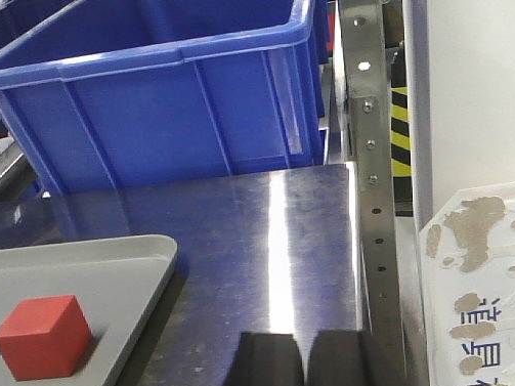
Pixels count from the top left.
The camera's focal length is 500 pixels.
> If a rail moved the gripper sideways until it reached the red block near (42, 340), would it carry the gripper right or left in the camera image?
left
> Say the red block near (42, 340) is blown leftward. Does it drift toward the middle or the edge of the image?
the edge
